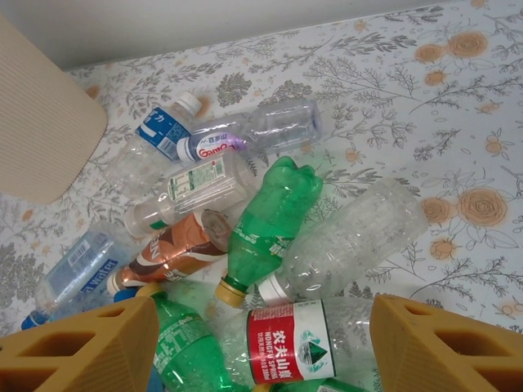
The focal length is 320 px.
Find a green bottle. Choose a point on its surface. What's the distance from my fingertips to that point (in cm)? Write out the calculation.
Where the fingertips would meet: pixel (264, 312), depth: about 9.4 cm
Green bottle: pixel (270, 224), depth: about 31.3 cm
Forward = object depth - fingertip depth = 31.3 - 9.4 = 21.9 cm
Right of the fingertips: about 0.7 cm
Down from the fingertips: about -0.6 cm
Straight-line distance = sqrt(forward^2 + right^2 + down^2) = sqrt(21.9^2 + 0.7^2 + (-0.6)^2) = 21.9 cm
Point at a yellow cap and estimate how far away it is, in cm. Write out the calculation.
Position in the image: (225, 293)
Edges: (216, 287), (242, 302)
Apparent span = sqrt((242 - 216)^2 + (302 - 287)^2) = 30 px
Real span: about 2.9 cm
Distance from the camera = focal length * real span / apparent span = 320 * 2.9 / 30 = 30.9 cm
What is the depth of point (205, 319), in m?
0.358
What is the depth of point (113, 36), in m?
0.629
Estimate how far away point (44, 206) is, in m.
0.531
